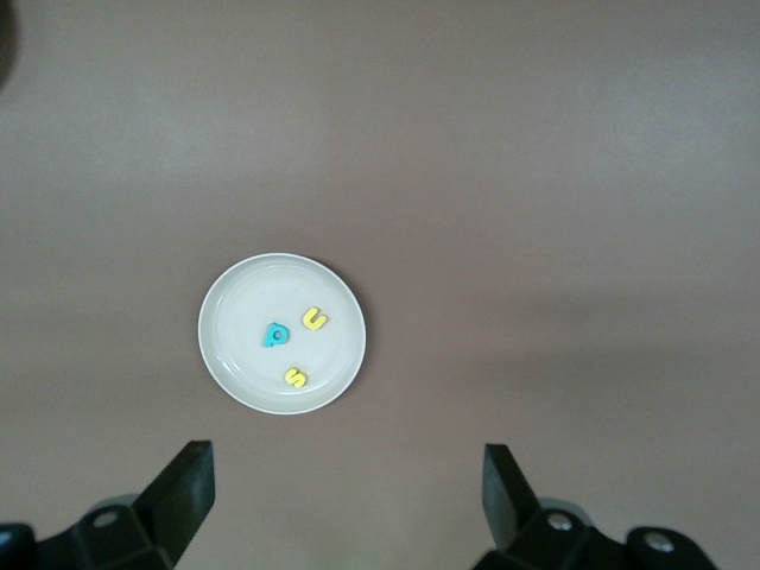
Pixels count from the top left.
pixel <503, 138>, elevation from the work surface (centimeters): 0.0
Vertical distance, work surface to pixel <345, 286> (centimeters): 2.3
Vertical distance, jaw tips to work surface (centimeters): 39.4
